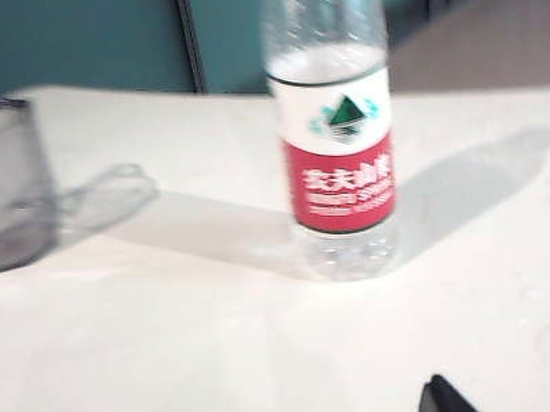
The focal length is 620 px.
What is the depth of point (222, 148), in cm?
56.8
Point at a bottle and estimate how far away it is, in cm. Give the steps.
Pixel: (323, 23)
Opposite edges: (267, 75), (387, 67)
Span in the image = √((387 − 267)² + (75 − 67)²) = 120 px
Real span ≈ 6.2 cm
Distance = focal length × real span / span in the image = 620 × 6.2 / 120 = 32.0 cm
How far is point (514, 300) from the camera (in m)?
0.334
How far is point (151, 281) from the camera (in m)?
0.399
